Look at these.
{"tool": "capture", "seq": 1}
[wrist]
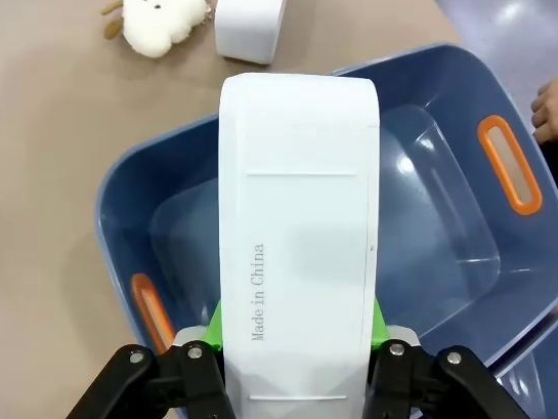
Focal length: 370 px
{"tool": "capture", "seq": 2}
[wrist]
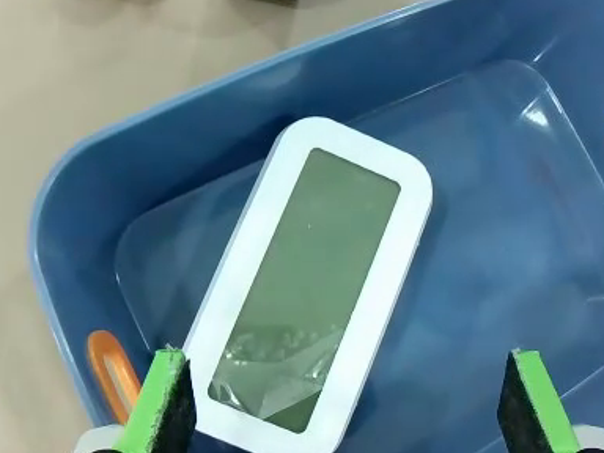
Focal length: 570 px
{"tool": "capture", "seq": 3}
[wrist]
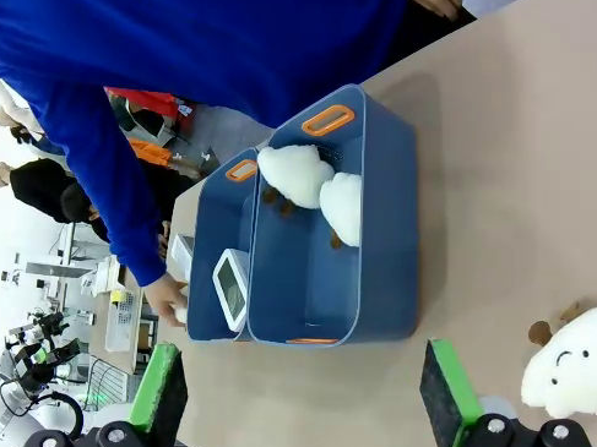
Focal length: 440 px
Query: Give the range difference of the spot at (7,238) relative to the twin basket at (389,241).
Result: About 263.7 cm further away.
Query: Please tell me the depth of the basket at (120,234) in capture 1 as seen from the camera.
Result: Somewhere near 20.0 cm.
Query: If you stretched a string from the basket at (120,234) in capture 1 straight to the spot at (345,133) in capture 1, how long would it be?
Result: The distance is about 15.2 cm.
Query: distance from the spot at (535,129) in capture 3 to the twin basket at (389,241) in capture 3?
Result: Around 18.0 cm, point to point.
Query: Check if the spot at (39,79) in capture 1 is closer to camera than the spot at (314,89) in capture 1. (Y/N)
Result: N
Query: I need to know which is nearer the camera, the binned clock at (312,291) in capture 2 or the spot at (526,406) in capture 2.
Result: Going with the spot at (526,406) in capture 2.
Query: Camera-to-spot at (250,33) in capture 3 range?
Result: Looks like 55.5 cm.
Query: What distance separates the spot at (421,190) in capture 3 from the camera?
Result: 47.8 cm or so.
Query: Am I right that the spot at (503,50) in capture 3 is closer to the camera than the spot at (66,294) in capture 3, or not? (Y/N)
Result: Y
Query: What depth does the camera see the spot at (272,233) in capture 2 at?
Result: Roughly 22.6 cm from the viewpoint.
